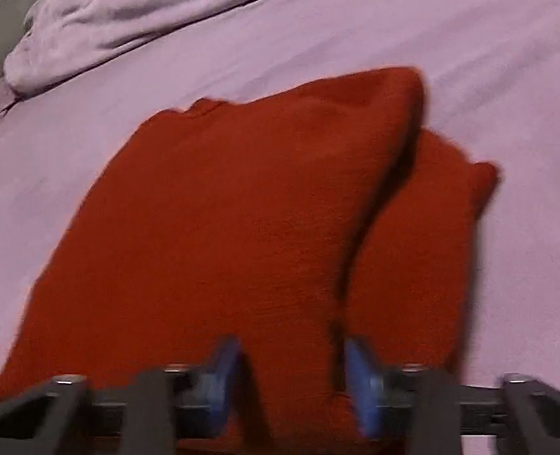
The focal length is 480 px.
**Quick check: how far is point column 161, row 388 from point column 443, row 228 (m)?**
0.129 m.

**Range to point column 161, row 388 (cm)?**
8.6 cm.

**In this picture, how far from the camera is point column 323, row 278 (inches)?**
6.4 in.

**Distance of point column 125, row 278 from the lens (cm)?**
22.0 cm.

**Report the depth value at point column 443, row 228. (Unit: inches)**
7.0 in.

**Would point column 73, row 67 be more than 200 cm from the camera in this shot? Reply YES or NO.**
NO.

